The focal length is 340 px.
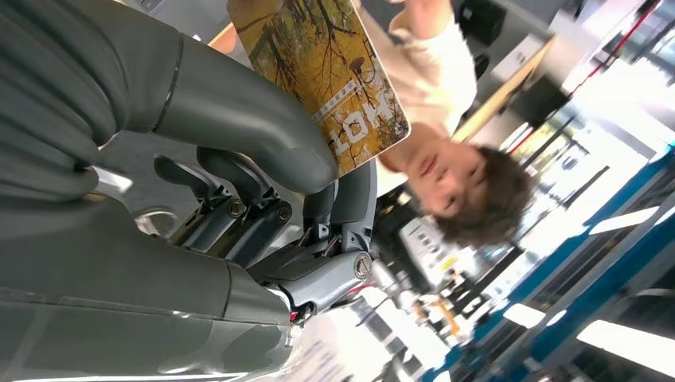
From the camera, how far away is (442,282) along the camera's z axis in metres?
1.98

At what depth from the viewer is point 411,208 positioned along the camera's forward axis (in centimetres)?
208.4

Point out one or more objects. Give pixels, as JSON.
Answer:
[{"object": "card", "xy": [322, 67]}]
